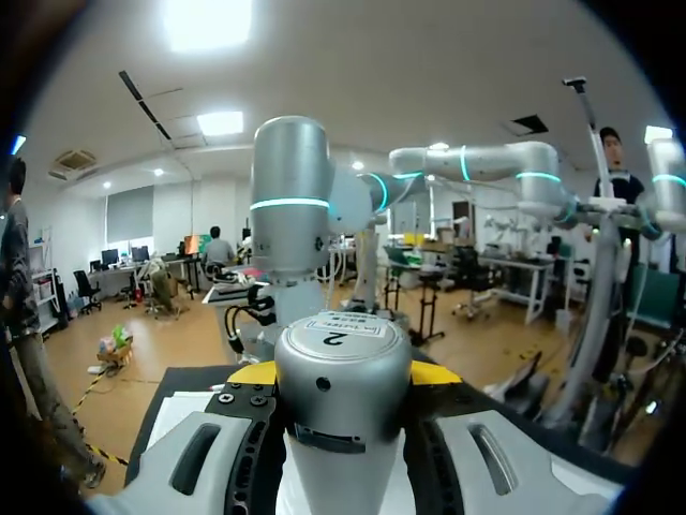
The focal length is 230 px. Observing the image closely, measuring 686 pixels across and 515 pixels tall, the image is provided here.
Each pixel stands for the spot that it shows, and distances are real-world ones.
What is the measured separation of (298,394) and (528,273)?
142.17 inches

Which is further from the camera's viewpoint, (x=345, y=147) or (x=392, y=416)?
(x=345, y=147)

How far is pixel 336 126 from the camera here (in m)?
2.837

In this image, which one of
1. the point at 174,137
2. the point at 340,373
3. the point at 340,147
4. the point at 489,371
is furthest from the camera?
the point at 340,147

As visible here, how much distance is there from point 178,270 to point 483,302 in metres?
5.415

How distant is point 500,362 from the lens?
4.989ft

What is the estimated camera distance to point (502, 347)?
1746 mm

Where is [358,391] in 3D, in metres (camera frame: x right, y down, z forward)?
(0.003, 0.038, 0.062)

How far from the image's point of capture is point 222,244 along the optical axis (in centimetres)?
338.2

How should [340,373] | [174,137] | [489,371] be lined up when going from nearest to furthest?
[340,373] → [489,371] → [174,137]

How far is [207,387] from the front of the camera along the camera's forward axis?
1.244ft

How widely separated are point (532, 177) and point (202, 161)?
14.433ft

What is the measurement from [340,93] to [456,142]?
2203 mm

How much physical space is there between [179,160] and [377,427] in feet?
14.328

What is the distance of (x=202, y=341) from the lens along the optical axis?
203.8 cm

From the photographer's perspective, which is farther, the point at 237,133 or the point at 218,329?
the point at 237,133

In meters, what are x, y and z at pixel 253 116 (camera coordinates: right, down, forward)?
(-1.218, -1.916, 2.264)

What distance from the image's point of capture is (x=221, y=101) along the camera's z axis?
1.724 meters

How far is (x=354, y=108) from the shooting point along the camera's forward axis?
234.6 centimetres

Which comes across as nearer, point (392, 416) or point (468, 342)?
point (392, 416)

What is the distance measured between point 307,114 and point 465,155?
2707 millimetres

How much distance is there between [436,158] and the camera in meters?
0.532

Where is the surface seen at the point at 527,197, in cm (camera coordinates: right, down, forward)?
(41.2, -15.6, 38.5)
